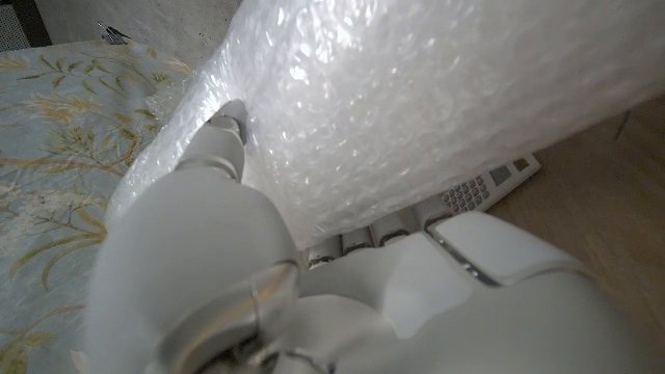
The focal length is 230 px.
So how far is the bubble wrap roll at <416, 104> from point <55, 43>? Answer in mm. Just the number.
1780
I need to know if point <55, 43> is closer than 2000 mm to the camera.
Yes
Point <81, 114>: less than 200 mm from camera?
No
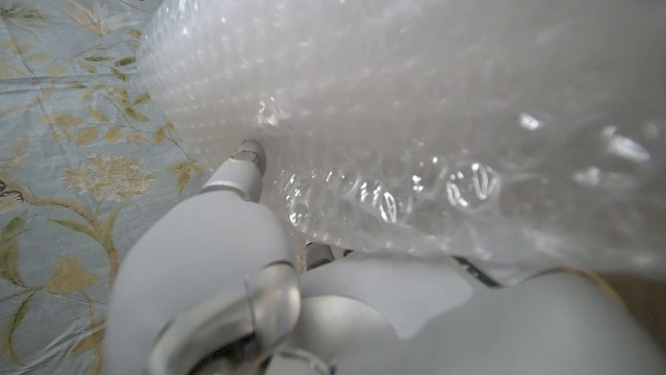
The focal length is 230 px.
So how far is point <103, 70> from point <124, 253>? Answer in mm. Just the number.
291
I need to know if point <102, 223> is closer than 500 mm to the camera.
Yes
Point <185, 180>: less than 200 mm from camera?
No
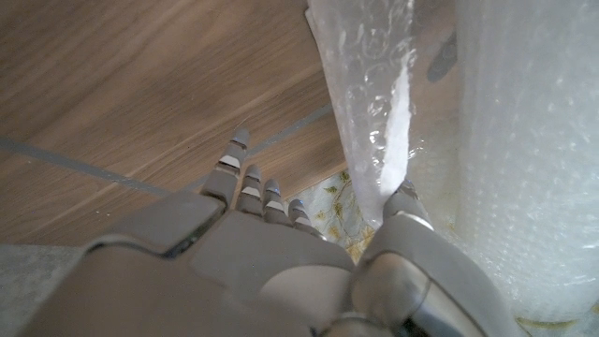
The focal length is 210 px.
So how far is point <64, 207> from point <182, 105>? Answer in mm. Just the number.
252
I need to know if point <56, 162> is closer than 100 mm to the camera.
No
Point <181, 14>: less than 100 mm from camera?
No
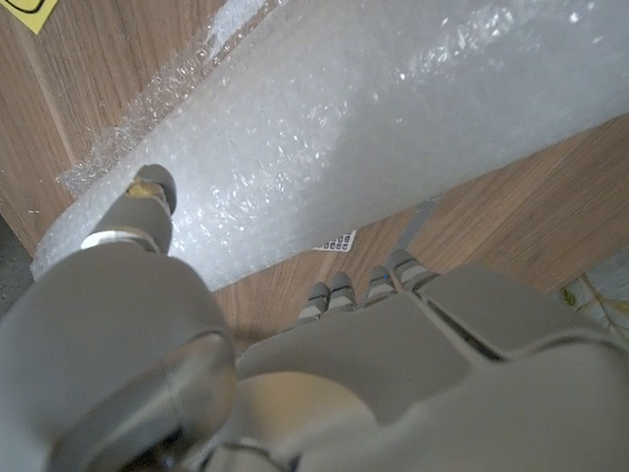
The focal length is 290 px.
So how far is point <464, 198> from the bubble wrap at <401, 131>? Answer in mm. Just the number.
217
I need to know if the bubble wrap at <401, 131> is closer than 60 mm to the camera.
No
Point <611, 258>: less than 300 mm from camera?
No
